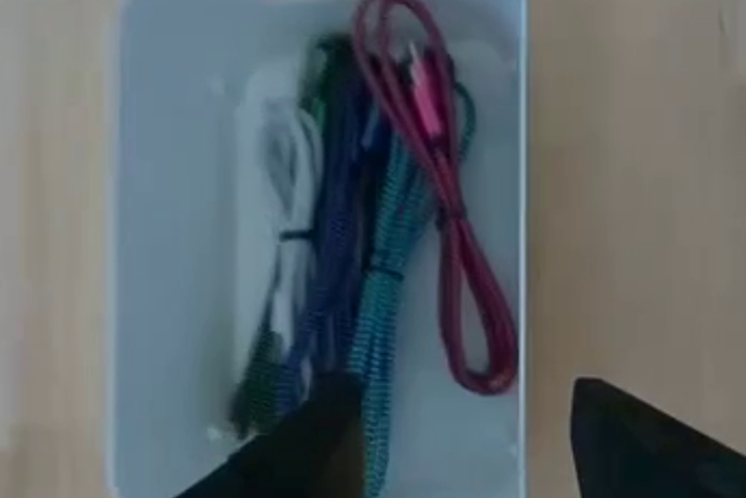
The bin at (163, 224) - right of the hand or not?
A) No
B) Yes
A

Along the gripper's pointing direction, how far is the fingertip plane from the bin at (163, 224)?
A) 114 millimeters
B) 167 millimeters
B

